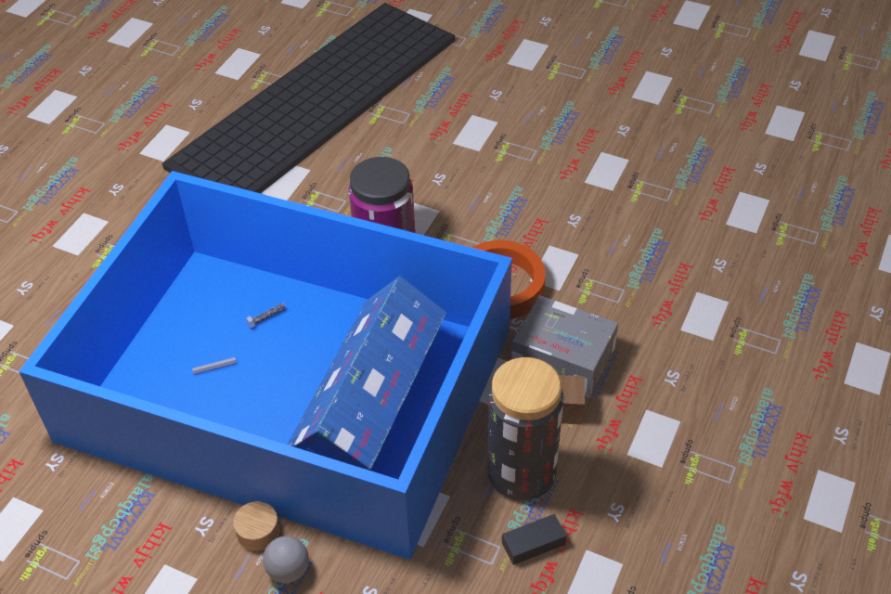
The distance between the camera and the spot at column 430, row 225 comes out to 142 centimeters.
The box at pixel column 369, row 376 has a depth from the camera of 116 centimeters.
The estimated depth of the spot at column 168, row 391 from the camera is 125 centimeters.
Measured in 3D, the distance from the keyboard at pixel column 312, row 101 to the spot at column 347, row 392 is 55 centimeters.
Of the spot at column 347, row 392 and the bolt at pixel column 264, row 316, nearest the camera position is the spot at column 347, row 392.
